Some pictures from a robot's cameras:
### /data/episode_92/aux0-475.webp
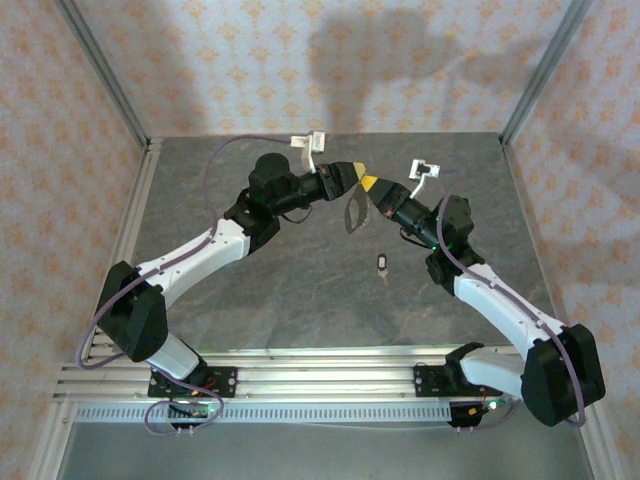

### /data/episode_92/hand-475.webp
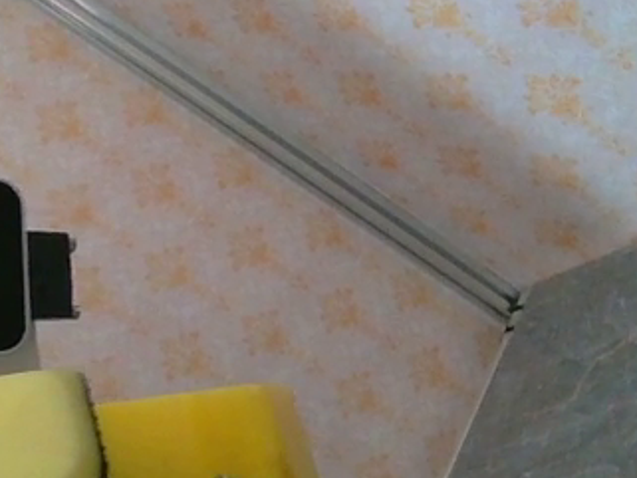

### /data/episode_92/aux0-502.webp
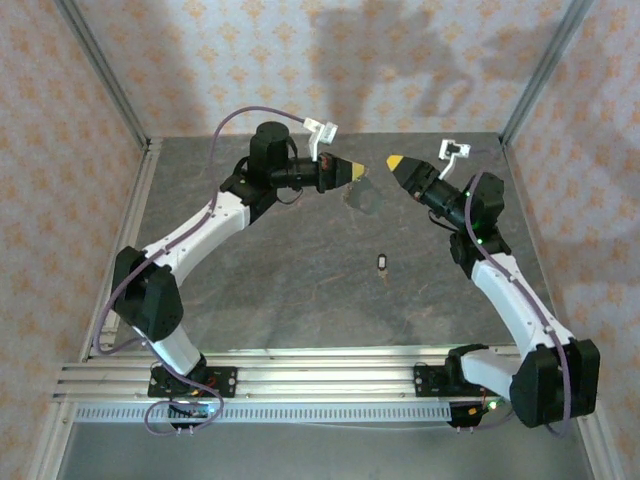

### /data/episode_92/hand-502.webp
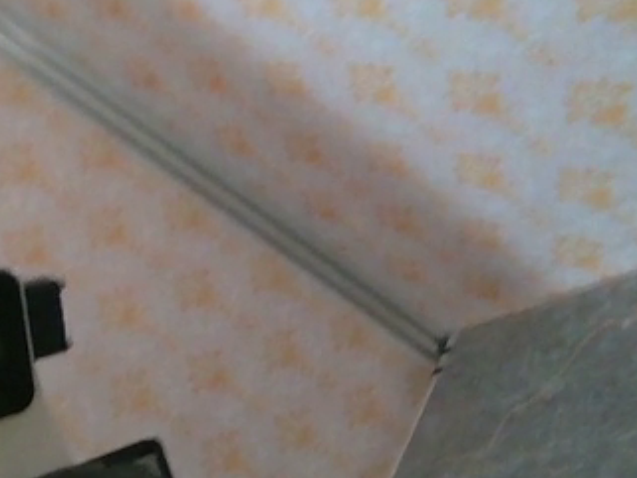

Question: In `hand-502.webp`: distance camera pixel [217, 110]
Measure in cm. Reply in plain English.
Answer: Looking through the camera, pixel [217, 110] is about 83.1cm away.

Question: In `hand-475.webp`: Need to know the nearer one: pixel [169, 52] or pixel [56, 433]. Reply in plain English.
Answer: Out of pixel [169, 52] and pixel [56, 433], closest to the camera is pixel [56, 433].

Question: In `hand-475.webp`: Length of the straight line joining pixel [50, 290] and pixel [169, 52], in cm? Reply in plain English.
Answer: Pixel [169, 52] lies at a distance from pixel [50, 290] of about 70.7cm.

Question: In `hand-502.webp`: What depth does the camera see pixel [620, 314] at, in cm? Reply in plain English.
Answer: The z-distance from the camera to pixel [620, 314] is 69.2cm.

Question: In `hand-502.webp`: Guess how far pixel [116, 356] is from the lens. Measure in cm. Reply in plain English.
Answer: The distance between the camera and pixel [116, 356] comes out to 83.0cm.

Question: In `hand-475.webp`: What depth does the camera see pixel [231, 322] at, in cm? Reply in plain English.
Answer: Pixel [231, 322] is at a depth of 82.6cm.

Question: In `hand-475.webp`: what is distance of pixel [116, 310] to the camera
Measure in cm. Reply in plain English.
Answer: Pixel [116, 310] lies at roughly 78.4cm from the camera.

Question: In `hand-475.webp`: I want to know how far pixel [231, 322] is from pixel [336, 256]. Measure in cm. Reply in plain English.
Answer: The estimated distance from pixel [336, 256] to pixel [231, 322] is 14.9cm.

